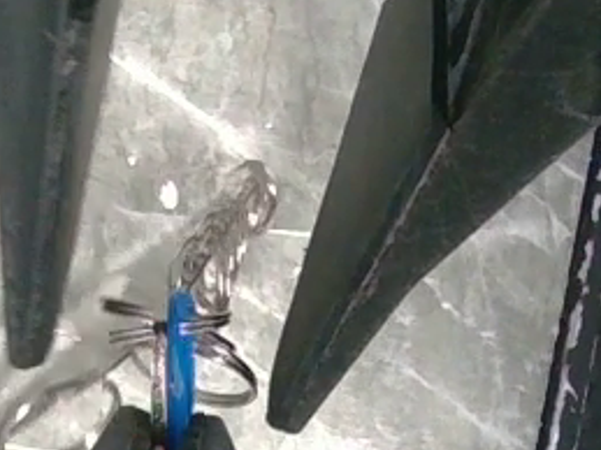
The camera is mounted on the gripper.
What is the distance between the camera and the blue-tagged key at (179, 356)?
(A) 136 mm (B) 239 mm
(A)
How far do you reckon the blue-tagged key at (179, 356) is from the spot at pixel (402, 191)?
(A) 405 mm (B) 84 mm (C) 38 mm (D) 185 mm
(C)
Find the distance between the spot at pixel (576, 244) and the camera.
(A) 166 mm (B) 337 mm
(B)
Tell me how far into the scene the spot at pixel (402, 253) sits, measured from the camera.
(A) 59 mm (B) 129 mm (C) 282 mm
(B)
